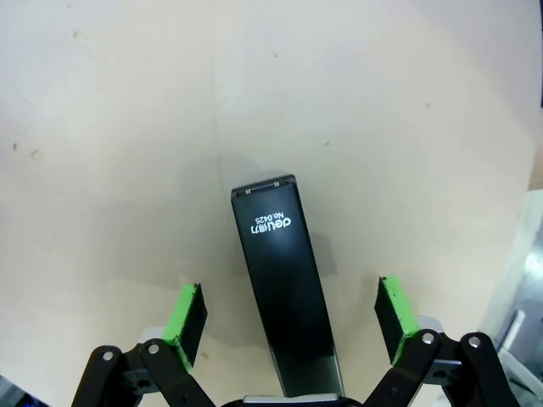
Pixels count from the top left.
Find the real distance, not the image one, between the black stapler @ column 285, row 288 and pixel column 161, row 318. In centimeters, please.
8.9cm

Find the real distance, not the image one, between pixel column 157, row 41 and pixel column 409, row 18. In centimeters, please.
14.3cm

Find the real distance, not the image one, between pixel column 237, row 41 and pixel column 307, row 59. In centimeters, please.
3.8cm

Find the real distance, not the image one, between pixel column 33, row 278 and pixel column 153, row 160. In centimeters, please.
12.7cm

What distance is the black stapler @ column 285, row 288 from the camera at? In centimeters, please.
12.8cm

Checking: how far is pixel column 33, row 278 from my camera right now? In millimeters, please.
166mm

